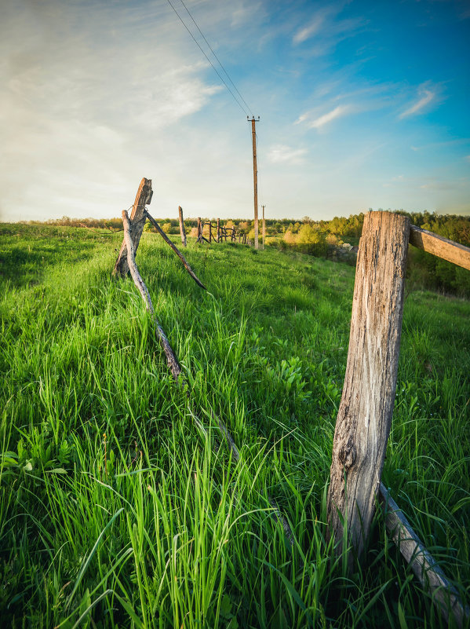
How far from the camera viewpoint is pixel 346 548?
1227mm

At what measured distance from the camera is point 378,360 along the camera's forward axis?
4.27ft

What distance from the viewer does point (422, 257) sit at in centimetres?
2991

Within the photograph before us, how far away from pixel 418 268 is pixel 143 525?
29325 millimetres

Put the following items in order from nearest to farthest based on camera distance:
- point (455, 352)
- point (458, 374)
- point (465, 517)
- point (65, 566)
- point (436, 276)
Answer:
point (65, 566), point (465, 517), point (458, 374), point (455, 352), point (436, 276)

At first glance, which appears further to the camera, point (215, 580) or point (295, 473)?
point (295, 473)

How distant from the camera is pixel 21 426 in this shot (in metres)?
2.03

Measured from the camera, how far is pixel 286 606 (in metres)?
1.13

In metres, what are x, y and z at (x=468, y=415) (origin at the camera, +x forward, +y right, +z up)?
(2.90, 2.45, -1.05)

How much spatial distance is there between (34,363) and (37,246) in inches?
346

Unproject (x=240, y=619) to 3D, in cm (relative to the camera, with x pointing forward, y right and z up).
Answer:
(113, 2, -125)

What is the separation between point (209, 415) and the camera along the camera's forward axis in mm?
2006

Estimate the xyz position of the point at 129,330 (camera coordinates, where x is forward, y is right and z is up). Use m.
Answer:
(3.10, -1.19, -0.19)

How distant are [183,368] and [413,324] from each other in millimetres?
5433

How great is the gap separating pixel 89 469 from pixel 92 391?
84 cm

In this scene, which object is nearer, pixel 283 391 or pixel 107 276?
pixel 283 391

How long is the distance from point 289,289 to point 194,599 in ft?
20.9

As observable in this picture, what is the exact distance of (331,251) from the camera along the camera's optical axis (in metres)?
46.4

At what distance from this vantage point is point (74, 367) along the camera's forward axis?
2693 mm

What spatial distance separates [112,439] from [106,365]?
810mm

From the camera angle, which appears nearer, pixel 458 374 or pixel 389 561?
pixel 389 561

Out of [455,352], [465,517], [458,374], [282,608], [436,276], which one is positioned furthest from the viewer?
[436,276]

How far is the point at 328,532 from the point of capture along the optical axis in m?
1.36
